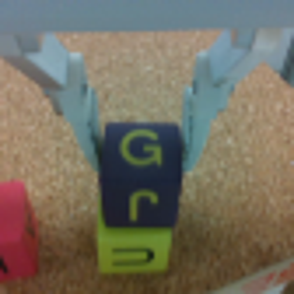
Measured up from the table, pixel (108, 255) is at 2.0 centimeters.
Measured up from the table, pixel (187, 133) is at 6.6 centimeters.
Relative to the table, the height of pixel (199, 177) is 0.0 centimeters.
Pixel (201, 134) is 7.0 centimeters above the table.
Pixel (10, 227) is 3.7 centimeters above the table.
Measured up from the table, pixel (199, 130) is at 7.3 centimeters.
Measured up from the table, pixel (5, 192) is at 3.7 centimeters.
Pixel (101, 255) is 2.0 centimeters above the table.
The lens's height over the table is 19.0 centimeters.
